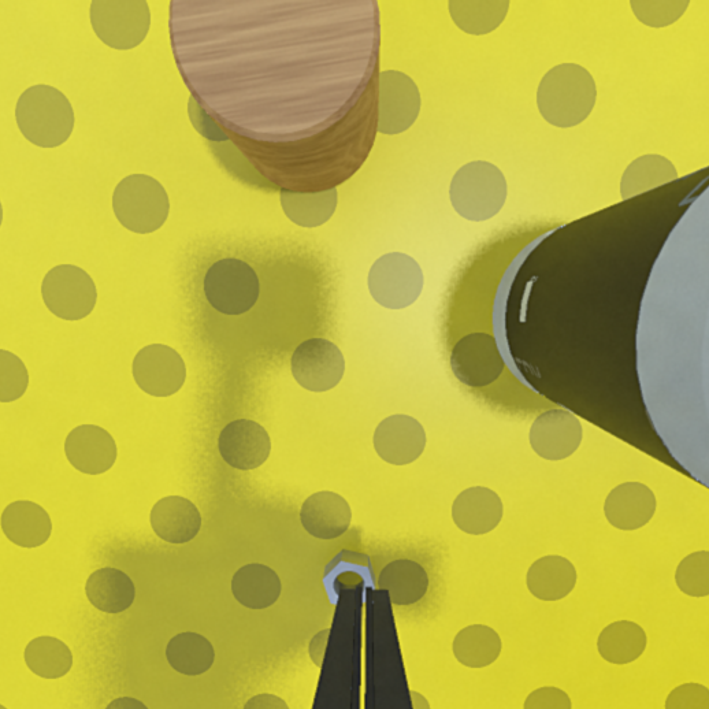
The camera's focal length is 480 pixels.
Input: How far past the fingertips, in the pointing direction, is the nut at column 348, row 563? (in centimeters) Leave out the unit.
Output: 3.3
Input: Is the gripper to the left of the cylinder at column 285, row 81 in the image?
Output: no
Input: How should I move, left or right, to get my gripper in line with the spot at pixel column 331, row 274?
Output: left
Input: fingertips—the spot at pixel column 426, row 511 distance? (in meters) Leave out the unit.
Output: 0.047
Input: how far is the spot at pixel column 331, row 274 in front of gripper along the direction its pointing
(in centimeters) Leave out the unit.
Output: 4.2
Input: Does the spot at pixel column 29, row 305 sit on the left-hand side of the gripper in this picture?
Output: yes
